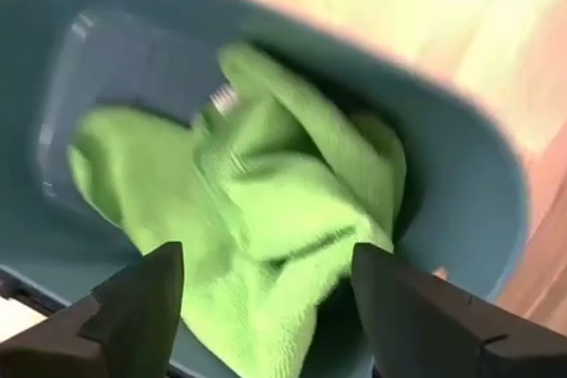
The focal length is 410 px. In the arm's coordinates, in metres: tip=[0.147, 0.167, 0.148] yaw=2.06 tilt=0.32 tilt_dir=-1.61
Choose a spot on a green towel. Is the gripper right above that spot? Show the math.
Green towel: pixel (287, 214)
Going straight down, the gripper lands at: (305, 205)
Offset right in the image: about -0.009 m
Offset up in the image: about -0.006 m
Image right, in the arm's axes = (cos(yaw), sin(yaw)) = (cos(2.06), sin(2.06)) = (-0.470, 0.883)
Image up, in the arm's axes = (-sin(yaw), cos(yaw)) = (-0.883, -0.470)
Move = offset right * image right + offset up * image up = -0.009 * (-0.470, 0.883) + (-0.006) * (-0.883, -0.470) = (0.010, -0.005) m
New position = tip + move = (0.147, 0.167) + (0.010, -0.005) = (0.157, 0.162) m
Length of the move = sqrt(0.010^2 + (-0.005)^2) = 0.011 m
Lined up (within 0.02 m)? 0.011 < 0.02, so yes
